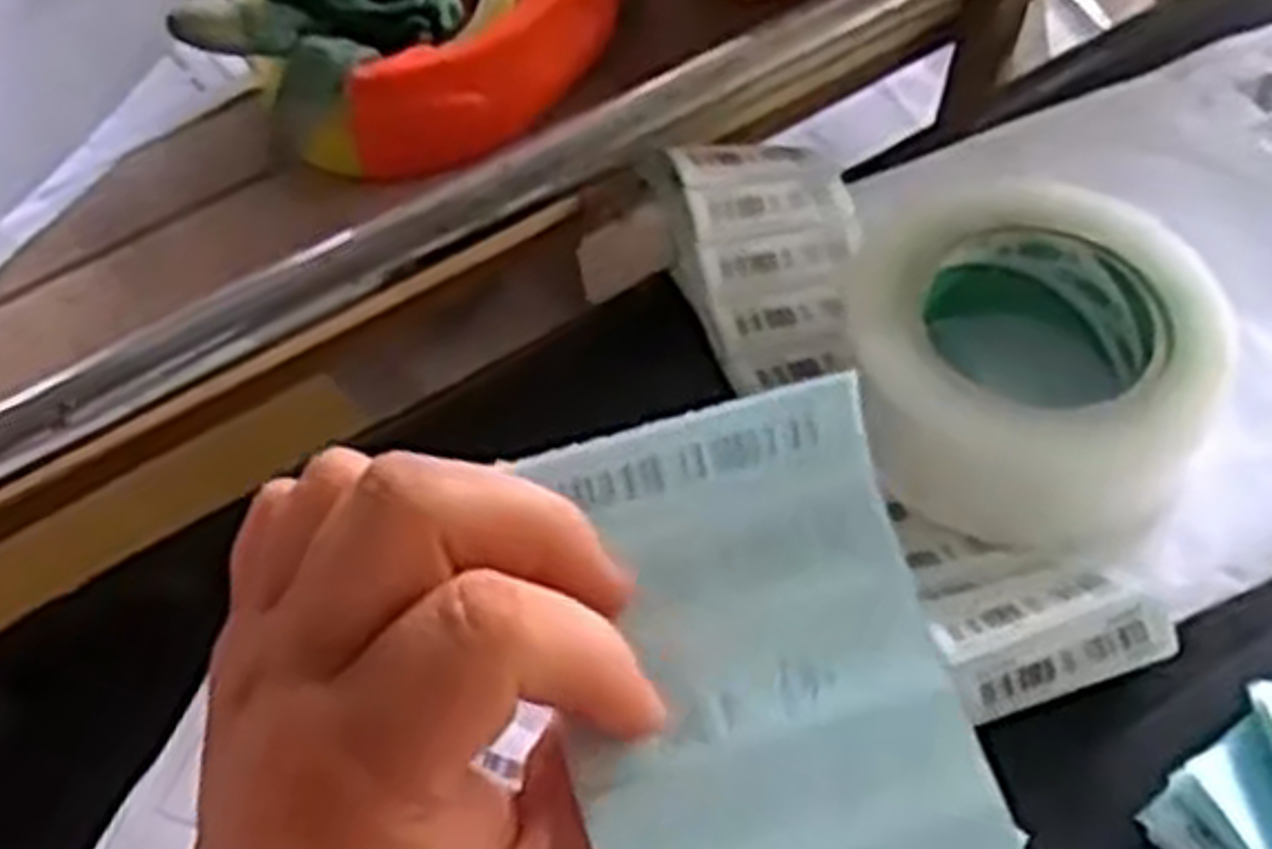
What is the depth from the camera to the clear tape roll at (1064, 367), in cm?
56.4
